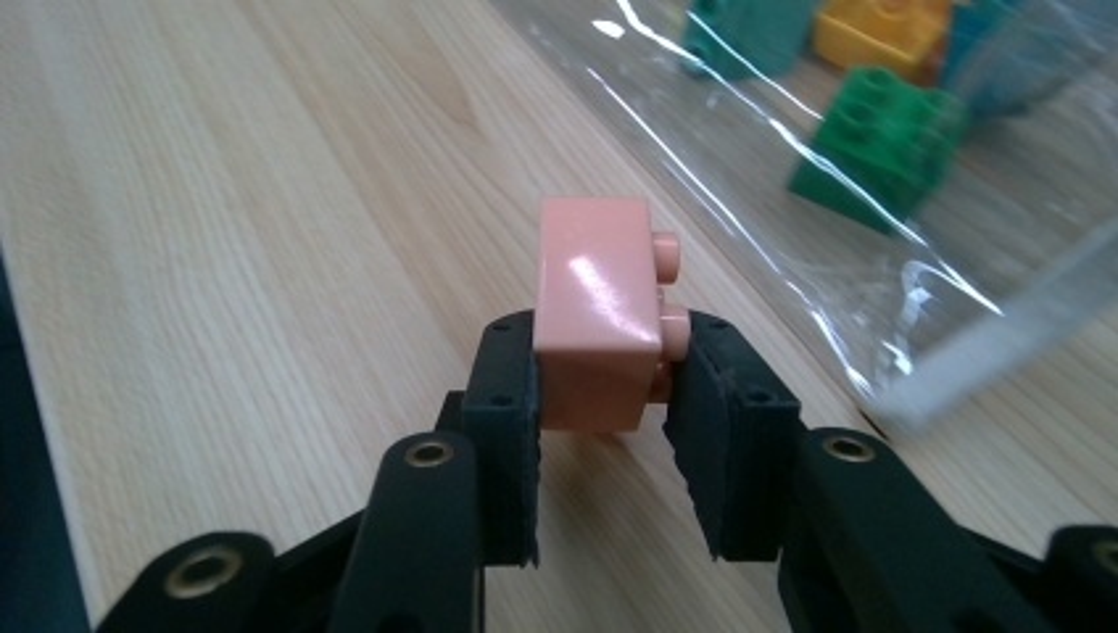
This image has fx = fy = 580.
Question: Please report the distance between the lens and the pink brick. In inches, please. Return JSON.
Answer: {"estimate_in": 3}

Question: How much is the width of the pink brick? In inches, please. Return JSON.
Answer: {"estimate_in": 1}

